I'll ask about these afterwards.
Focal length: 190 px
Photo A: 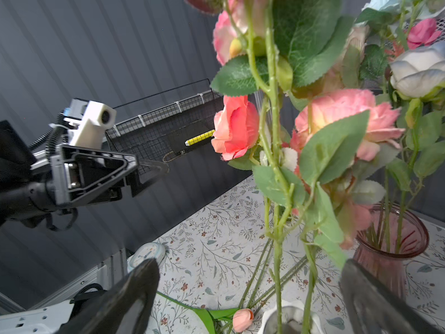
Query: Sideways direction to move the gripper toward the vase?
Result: Right
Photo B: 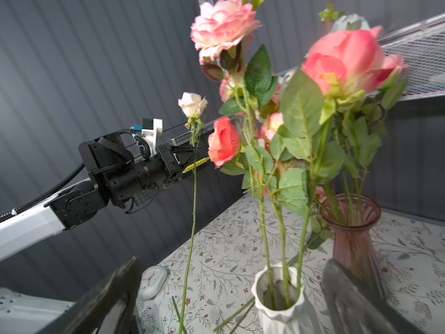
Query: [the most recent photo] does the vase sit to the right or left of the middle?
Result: Right
